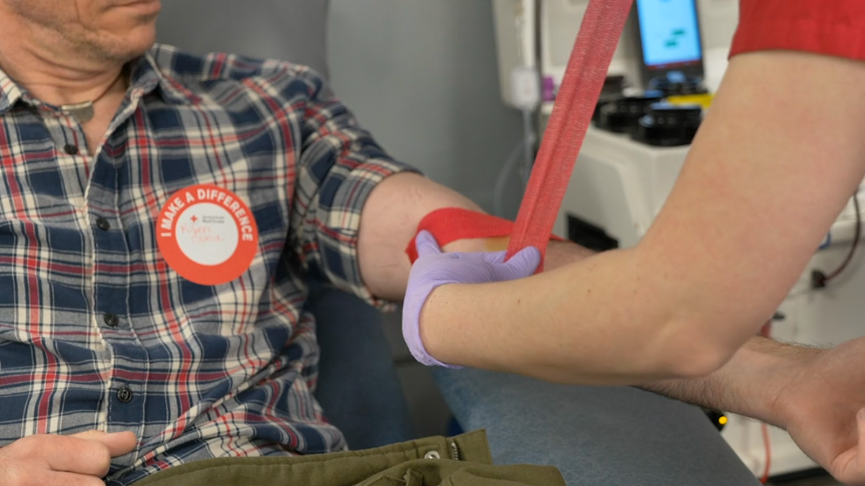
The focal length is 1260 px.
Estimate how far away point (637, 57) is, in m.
1.706
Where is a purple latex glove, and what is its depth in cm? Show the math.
Pixel: (453, 272)
Endpoints: (402, 312), (530, 246)
Size in pixels = √((530 − 402)² + (312 − 246)²) = 144 px
Physical size ≈ 11.4 cm
Distance = focal length × physical size / size in pixels = 1260 × 11.4 / 144 = 99.8 cm
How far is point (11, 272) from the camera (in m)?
1.206
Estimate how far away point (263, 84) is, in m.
1.405
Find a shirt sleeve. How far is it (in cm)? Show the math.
Pixel: (334, 190)
Endpoints: (316, 74), (336, 285)
Size in pixels = √((336 − 316)² + (285 − 74)²) = 212 px
Physical size ≈ 23.1 cm
Distance = focal length × physical size / size in pixels = 1260 × 23.1 / 212 = 137.3 cm
